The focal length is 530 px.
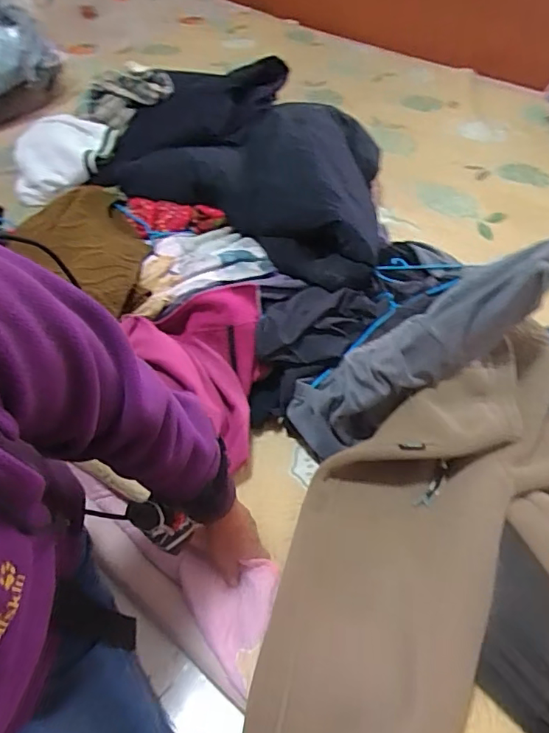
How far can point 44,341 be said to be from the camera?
299mm

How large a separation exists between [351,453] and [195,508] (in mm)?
235

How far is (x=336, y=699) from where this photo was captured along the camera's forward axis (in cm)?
53.2

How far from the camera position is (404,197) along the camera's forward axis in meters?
1.225

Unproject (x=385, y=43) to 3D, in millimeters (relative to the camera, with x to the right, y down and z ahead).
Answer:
(469, -1372, 2280)

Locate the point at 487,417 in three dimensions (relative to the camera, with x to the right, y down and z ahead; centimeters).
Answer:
(29.0, 7.0, 72.9)

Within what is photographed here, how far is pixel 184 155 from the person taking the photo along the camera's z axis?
102.2 centimetres

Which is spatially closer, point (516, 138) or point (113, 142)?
point (113, 142)

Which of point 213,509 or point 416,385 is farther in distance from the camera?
point 416,385

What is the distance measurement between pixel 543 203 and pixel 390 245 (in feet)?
1.561

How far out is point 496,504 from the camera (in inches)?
25.70

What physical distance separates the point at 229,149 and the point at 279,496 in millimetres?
707

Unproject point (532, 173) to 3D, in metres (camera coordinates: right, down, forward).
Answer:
(0.630, -0.471, 1.312)

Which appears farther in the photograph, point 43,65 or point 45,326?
point 43,65

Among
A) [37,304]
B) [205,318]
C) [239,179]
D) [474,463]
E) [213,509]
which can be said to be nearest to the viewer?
[37,304]

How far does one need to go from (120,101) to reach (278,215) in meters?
0.578

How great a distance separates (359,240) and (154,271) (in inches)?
13.38

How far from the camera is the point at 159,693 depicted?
22.45 inches

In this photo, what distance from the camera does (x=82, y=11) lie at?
85.57 inches

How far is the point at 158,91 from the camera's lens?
123.6 cm

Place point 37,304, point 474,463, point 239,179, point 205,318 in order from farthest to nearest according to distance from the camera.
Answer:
point 239,179, point 205,318, point 474,463, point 37,304

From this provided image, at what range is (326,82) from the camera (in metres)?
1.740

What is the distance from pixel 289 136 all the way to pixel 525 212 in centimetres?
61.8
